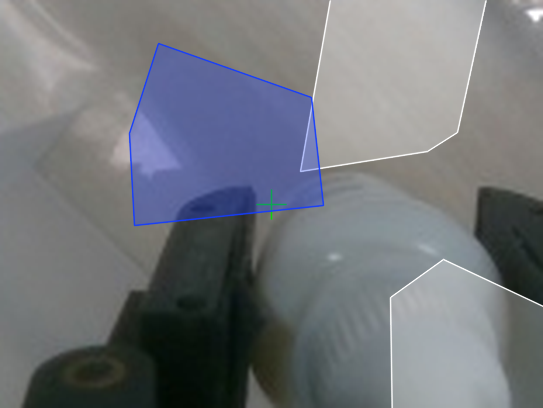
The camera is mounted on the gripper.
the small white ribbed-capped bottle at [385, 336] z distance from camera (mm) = 75
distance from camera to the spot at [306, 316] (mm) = 82
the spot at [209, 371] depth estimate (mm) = 75
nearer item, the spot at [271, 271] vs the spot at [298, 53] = spot at [271, 271]
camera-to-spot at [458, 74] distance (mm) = 151
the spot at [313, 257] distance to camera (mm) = 87
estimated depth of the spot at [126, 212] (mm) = 160
